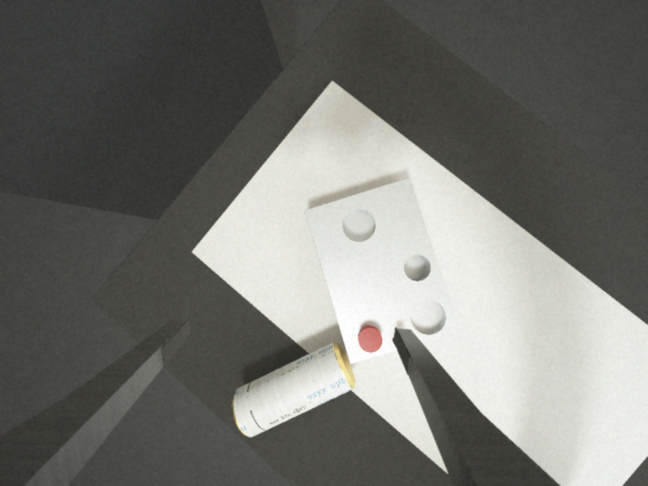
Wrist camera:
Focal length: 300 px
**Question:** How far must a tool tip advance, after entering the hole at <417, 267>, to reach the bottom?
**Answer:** 1 in

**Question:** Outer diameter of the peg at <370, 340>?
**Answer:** 1 in

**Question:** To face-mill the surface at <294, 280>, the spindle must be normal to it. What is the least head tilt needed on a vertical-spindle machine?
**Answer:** 0°

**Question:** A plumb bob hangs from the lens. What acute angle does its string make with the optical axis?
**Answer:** 4°

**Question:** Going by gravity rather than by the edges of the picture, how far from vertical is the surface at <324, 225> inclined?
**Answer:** 90°

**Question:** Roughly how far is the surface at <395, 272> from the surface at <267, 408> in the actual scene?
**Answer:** 8 in

